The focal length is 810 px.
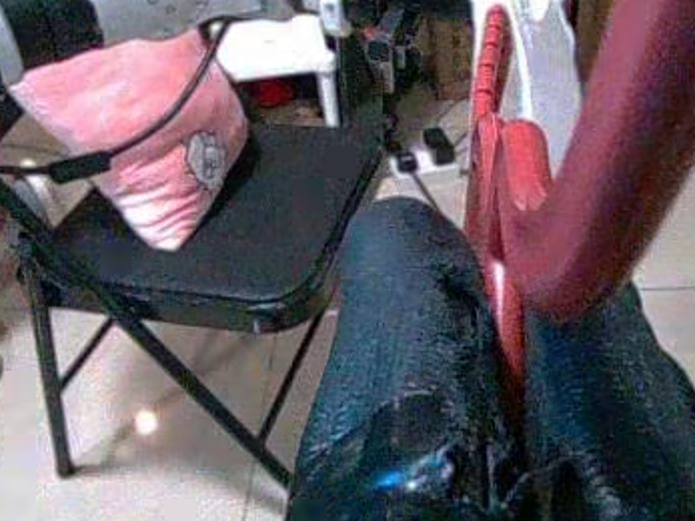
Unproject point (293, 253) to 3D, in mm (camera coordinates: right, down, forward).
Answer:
(-60, -10, 921)

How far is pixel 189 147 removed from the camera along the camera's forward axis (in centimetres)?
93.0

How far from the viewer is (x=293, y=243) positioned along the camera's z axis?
0.930 metres

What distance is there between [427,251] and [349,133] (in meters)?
1.014

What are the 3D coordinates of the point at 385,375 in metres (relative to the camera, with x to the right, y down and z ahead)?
(0.003, 0.009, 0.066)

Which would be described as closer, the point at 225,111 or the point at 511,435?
the point at 511,435

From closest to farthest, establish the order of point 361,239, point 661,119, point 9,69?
1. point 661,119
2. point 361,239
3. point 9,69

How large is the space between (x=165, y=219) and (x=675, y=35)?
0.921 m

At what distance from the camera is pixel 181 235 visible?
952mm

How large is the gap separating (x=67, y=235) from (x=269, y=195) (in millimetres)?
238

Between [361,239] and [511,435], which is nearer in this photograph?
[511,435]

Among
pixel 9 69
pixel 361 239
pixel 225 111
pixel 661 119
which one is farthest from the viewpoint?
pixel 225 111

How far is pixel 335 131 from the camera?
42.54 inches

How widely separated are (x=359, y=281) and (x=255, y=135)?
3.385ft

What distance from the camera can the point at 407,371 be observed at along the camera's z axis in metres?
0.065

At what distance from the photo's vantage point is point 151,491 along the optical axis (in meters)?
1.111

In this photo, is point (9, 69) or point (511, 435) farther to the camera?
point (9, 69)

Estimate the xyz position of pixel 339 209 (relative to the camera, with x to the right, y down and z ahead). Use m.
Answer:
(-0.009, -0.063, 0.964)

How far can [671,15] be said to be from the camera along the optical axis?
0.049m

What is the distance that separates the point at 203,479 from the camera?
1115 millimetres

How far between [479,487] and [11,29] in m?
0.371

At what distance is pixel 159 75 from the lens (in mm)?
875

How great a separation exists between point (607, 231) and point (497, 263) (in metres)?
0.024
